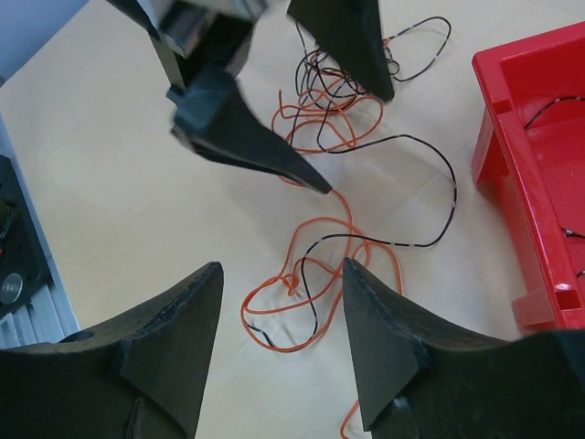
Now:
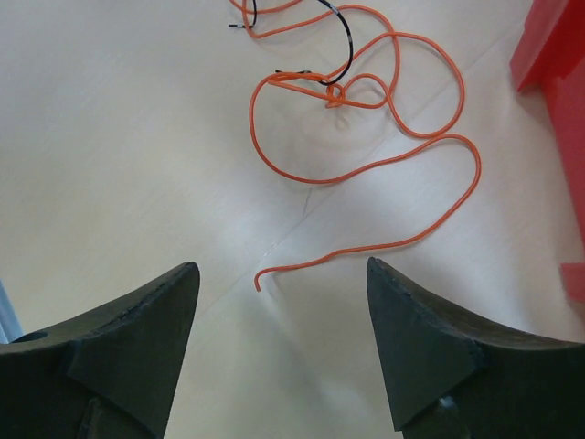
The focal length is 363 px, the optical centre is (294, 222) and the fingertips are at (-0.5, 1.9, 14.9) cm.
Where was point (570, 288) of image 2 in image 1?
[519, 317]
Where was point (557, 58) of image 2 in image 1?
[498, 162]
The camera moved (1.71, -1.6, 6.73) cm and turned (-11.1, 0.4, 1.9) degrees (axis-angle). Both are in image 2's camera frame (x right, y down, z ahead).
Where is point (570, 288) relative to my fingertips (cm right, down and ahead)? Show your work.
Same point in image 1: (519, 317)
Lens distortion: small
Corrected for the turn = (519, 317) rotated by (11.1, -0.4, -1.9) degrees = (511, 237)
Shift in x = 511 - 570 = -59 px
Pixels from centre = 511 - 294 = 217 px
Depth = (focal length * move right - pixels from centre * move ahead) / shift = (363 * 1.71 - 217 * 6.73) / (-59) = (620.73 - 1460.41) / (-59) = -839.68 / (-59) = 14.2 cm
Right of the camera ≈ 11.0 cm
Down from the camera ≈ 2.6 cm
Offset = (right, down, depth) - fingertips = (11.0, 2.6, 14.2) - (-0.5, 1.9, 14.9) = (11.5, 0.7, -0.7) cm
If I closed now, would that point be between the fingertips? no
